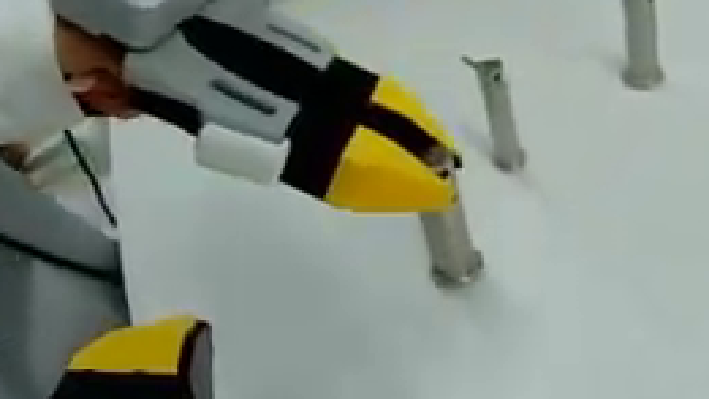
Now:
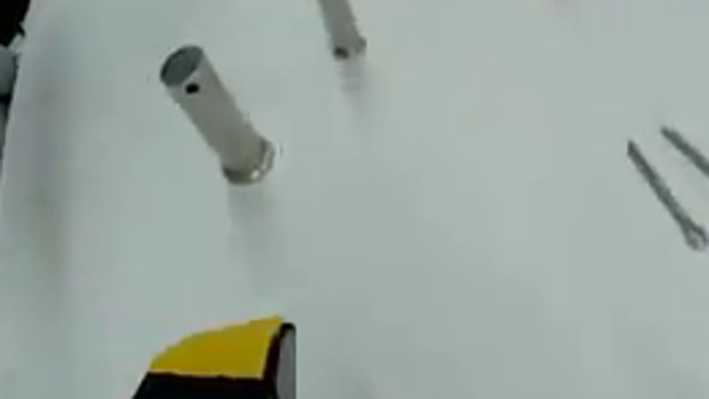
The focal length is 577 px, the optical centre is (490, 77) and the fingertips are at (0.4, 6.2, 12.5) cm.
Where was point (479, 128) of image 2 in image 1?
[656, 189]
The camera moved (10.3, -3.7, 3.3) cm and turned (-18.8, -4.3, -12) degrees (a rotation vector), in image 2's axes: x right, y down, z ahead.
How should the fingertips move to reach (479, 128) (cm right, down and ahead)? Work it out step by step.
In image 1: (656, 189)
Lens distortion: small
Without the rotation = (656, 189) rotated by (18.8, 4.3, 12) degrees = (693, 36)
Disparity in x = 693 - 479 = 214 px
Pixels from centre = 693 - 490 = 203 px
Depth = (focal length × move right - pixels from centre × move ahead) / disparity = (577 × 10.3 - 203 × 3.3) / 214 = (5943.1 - 669.9) / 214 = 5273.2 / 214 = 24.6 cm
Right of the camera = (x - centre x) × depth / focal length = (479 - 490) × 24.6 / 577 = -0.5 cm
Down from the camera = (y - centre y) × depth / focal length = (128 - 77) × 24.6 / 577 = 2.2 cm
From the fingertips = (right, down, depth) - fingertips = (-0.5, 2.2, 24.6) - (0.4, 6.2, 12.5) = (-0.9, -4.0, 12.1) cm
Between the fingers? no
